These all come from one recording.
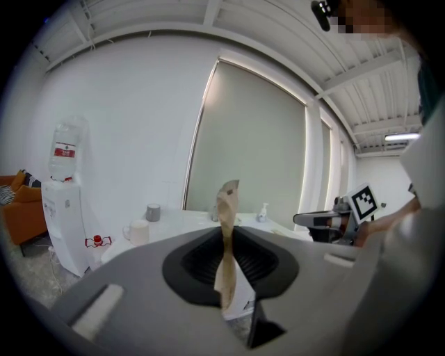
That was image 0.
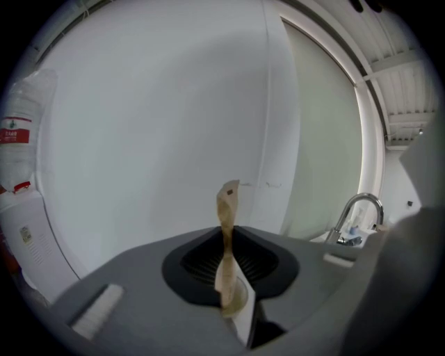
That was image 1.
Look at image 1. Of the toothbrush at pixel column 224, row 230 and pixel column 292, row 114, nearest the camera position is the toothbrush at pixel column 224, row 230.
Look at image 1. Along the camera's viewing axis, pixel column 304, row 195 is 249 mm out.
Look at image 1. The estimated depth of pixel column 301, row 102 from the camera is 199 mm.
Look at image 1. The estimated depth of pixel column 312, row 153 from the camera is 241 mm.
